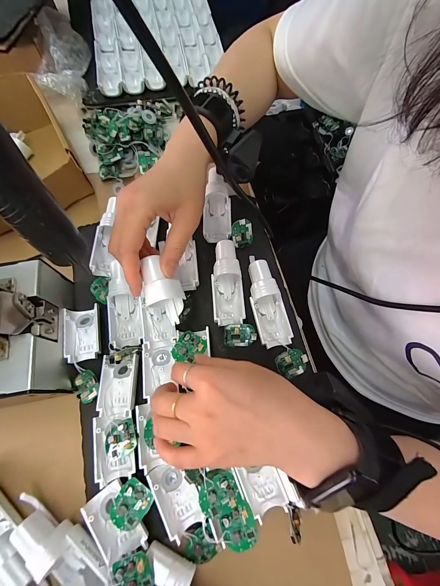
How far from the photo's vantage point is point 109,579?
0.748ft

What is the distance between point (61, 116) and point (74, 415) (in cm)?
44.3

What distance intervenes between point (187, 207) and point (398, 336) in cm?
22.7

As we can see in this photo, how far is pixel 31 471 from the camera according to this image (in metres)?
0.284

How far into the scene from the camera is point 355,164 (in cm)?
29.0

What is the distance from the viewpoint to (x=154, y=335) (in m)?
0.307

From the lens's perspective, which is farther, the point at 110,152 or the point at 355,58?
the point at 110,152

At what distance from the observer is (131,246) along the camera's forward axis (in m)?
0.222

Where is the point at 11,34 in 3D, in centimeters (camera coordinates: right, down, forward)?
(-26.4, -32.9, 35.1)

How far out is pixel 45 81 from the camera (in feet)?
1.302

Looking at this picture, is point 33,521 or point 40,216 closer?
point 40,216

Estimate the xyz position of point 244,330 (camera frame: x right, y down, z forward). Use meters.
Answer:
(0.027, 0.040, 0.298)

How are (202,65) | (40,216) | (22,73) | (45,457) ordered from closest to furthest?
1. (40,216)
2. (45,457)
3. (22,73)
4. (202,65)

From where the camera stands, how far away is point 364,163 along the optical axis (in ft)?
0.887

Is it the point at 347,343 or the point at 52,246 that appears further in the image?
the point at 347,343

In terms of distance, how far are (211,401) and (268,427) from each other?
0.042m

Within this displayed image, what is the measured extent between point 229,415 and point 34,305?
0.208 metres

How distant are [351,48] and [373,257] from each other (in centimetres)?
18.5

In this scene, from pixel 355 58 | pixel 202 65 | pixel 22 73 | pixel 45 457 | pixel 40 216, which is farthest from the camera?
pixel 202 65

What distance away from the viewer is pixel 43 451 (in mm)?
293

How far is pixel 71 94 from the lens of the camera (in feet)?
1.364

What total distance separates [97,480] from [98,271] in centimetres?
20.9

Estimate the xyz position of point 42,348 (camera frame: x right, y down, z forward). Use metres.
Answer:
(-0.176, 0.055, 0.280)
